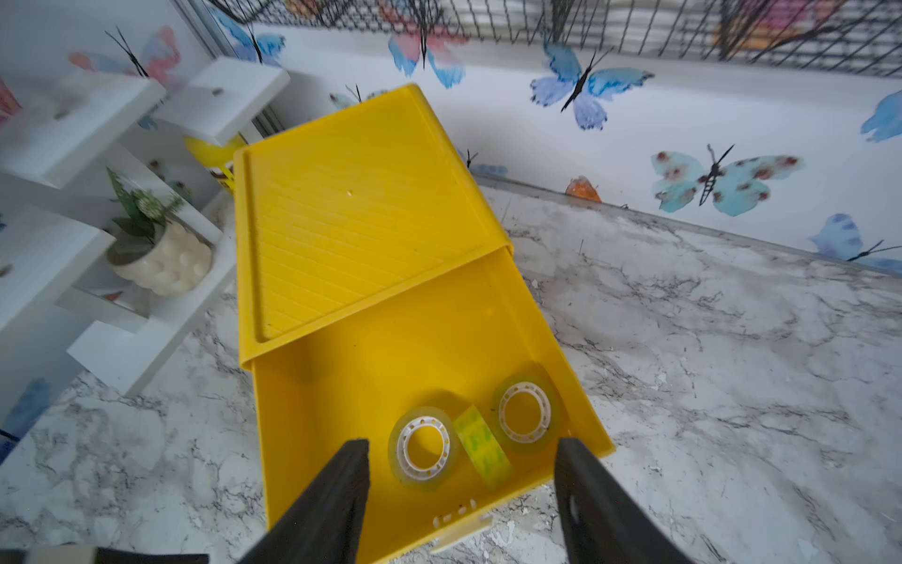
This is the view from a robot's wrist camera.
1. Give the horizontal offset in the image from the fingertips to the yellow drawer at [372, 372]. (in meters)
0.066 left
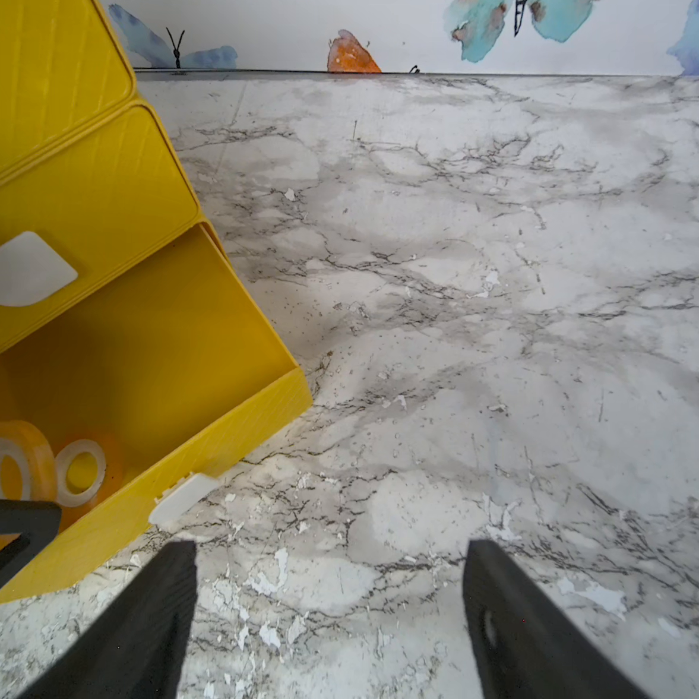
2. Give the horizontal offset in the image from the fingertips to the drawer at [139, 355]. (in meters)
0.134 left
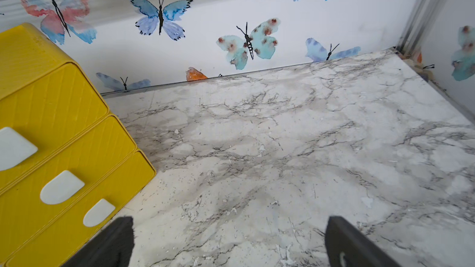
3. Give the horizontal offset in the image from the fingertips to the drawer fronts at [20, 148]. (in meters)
0.191 left
